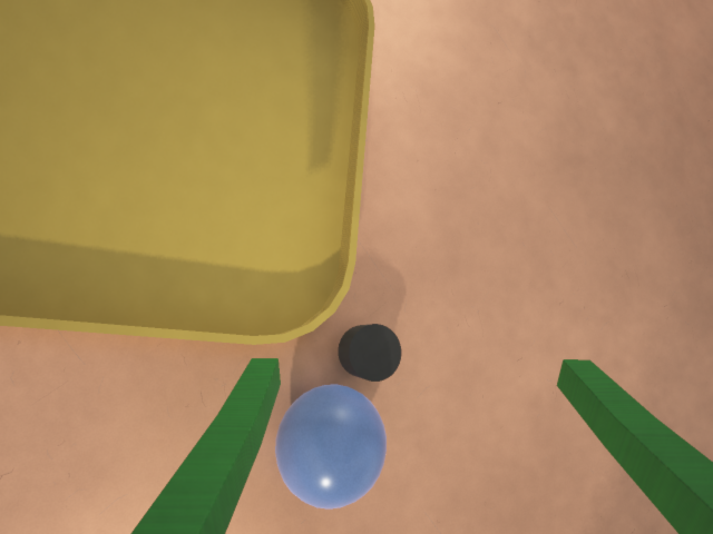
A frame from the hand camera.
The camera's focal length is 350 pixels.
How far is pixel (x=344, y=269) to the ball near (x=331, y=446) in mm?
=> As the crow flies, pixel (x=344, y=269) to the ball near (x=331, y=446) is 88 mm.
I'd like to know the distance between pixel (x=365, y=309) and the tray near (x=181, y=165). (in mm)
=> From pixel (x=365, y=309) to the tray near (x=181, y=165) it is 133 mm.
Of the two, pixel (x=351, y=76) and the tray near (x=181, y=165), which is closest to the camera?
=> Looking at pixel (x=351, y=76) and the tray near (x=181, y=165), what sits nearer the lens is the tray near (x=181, y=165).
Looking at this photo, what's the depth of the ball near (x=331, y=446) in mm?
=> The ball near (x=331, y=446) has a depth from the camera of 145 mm.
For this image, determine the depth of the cap near (x=370, y=352). (in mm)
=> Seen from the camera, the cap near (x=370, y=352) lies at a depth of 188 mm.
